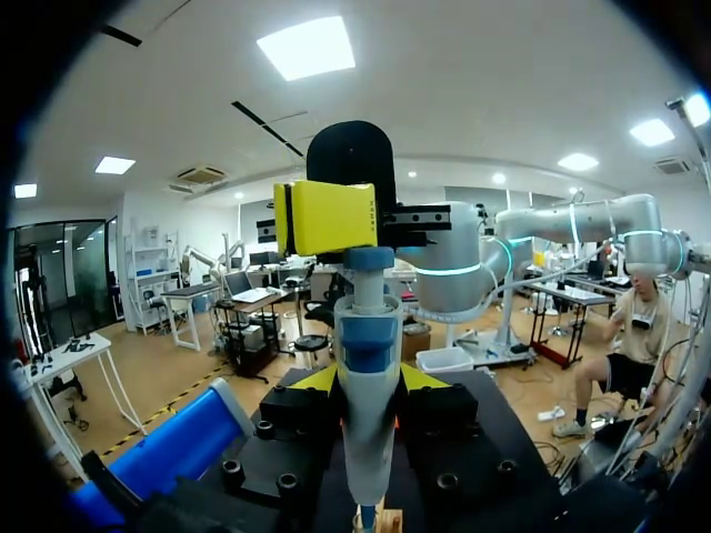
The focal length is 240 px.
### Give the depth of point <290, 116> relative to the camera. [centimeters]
Approximately 197.3cm

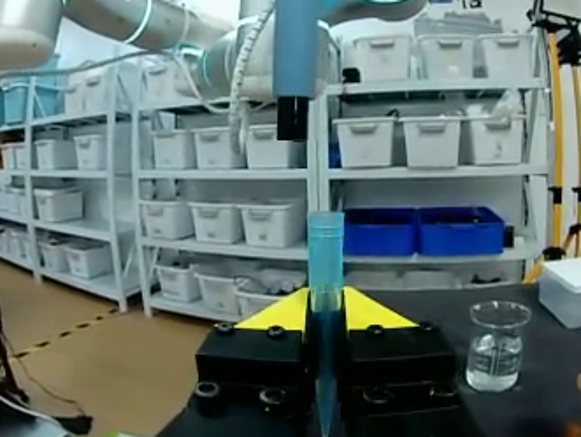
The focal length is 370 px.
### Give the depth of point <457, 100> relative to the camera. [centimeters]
Approximately 189.8cm

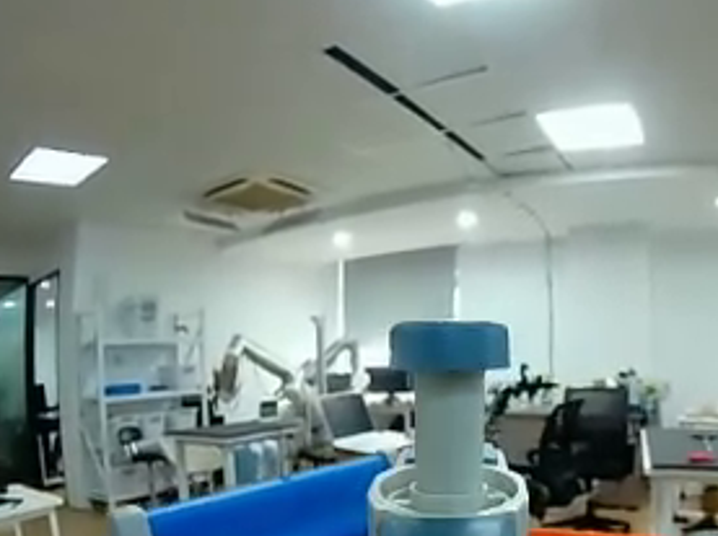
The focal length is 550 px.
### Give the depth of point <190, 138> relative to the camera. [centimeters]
Approximately 343.0cm

